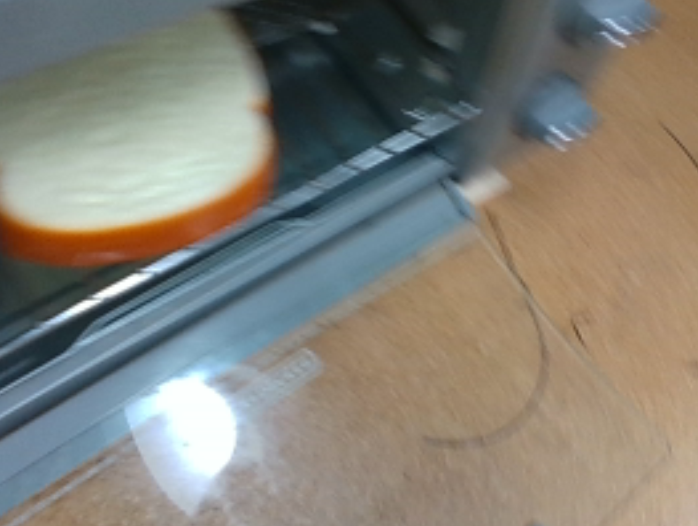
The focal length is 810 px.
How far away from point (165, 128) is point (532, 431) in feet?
0.83

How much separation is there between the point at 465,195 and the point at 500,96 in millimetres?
71

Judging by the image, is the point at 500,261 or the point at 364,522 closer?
the point at 364,522

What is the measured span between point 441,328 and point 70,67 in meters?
0.24

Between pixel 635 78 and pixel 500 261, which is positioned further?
pixel 635 78

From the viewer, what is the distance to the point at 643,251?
50.7 centimetres

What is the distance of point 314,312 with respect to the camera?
365 mm

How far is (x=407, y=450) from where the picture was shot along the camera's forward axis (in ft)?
1.34

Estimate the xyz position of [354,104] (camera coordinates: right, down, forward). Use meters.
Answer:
(0.003, -0.079, 0.407)

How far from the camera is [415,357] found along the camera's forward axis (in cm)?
43.6

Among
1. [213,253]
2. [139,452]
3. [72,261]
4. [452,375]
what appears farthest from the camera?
[452,375]

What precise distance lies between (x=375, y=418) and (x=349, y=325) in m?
0.05

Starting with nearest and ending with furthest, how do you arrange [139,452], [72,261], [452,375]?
[72,261] → [139,452] → [452,375]

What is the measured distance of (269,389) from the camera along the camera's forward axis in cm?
34.7

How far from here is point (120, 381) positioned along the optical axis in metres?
0.33

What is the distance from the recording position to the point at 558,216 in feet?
1.66

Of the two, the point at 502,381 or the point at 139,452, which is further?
the point at 502,381

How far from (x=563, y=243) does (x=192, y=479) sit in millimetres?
261

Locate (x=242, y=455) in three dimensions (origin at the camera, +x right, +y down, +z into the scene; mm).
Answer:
(-51, 92, 393)

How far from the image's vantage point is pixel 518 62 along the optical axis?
0.34 meters

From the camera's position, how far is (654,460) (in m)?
0.43

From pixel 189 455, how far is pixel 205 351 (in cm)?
7.1

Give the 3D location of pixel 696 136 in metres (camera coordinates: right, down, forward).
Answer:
(0.247, -0.090, 0.568)
